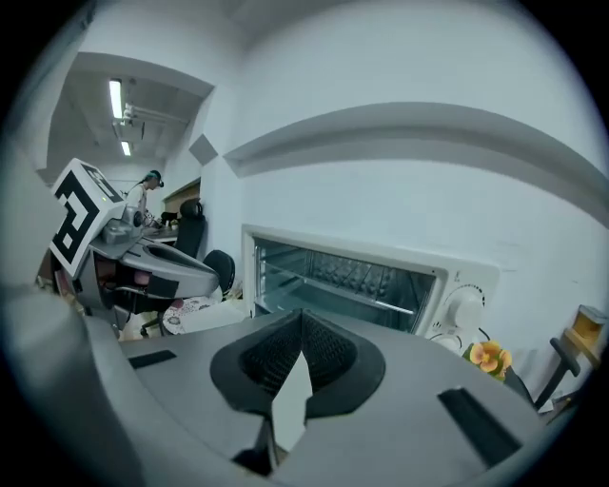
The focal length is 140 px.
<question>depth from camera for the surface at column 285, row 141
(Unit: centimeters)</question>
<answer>69.9 cm</answer>
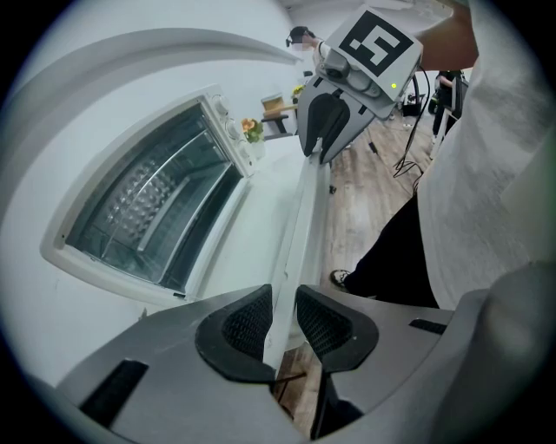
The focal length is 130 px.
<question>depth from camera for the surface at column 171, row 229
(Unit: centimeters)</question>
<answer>24.8 cm</answer>
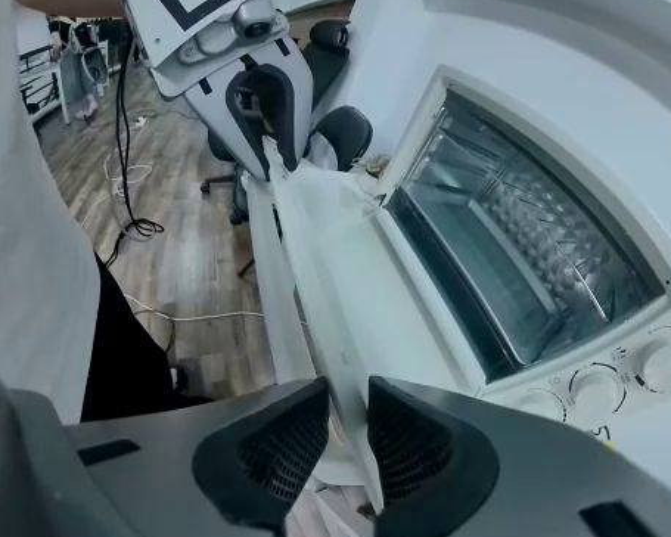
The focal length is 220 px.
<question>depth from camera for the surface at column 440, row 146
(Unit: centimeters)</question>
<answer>29.1 cm</answer>
